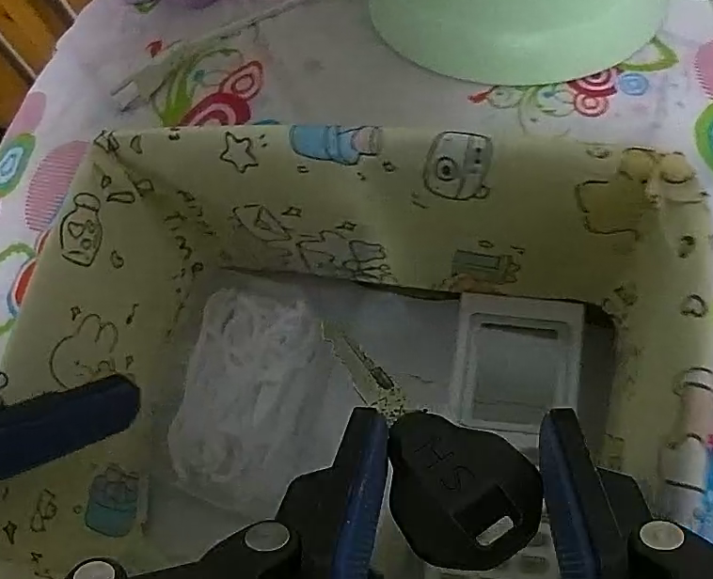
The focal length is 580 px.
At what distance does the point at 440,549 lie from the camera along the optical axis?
0.112 m

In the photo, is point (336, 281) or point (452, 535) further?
point (336, 281)

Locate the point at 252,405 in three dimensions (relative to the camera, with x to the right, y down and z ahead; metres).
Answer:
(-0.039, 0.042, 0.209)

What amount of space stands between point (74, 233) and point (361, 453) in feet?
0.431

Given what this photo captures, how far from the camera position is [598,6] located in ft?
0.841

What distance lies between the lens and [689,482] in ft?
0.323

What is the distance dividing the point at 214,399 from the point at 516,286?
12.0 cm

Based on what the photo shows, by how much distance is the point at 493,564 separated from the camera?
108mm

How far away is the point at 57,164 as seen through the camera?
337mm

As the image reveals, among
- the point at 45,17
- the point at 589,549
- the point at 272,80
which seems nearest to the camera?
the point at 589,549

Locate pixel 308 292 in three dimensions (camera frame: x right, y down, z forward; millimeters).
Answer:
(-20, 1, 242)

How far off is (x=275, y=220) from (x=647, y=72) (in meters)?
0.203

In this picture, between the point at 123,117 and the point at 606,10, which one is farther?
the point at 123,117

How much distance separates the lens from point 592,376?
186 millimetres

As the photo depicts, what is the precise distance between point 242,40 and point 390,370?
9.25 inches

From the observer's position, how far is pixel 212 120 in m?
0.313

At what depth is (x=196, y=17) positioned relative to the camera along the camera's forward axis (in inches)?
14.25

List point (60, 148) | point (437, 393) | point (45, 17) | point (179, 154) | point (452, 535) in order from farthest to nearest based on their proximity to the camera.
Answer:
point (45, 17) > point (60, 148) > point (437, 393) > point (179, 154) > point (452, 535)

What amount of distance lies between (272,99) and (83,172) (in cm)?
14.7

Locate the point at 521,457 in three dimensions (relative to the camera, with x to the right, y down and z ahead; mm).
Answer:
(34, 35, 114)

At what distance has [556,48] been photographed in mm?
259

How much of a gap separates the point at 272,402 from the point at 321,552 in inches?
5.10

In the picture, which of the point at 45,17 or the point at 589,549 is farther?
the point at 45,17
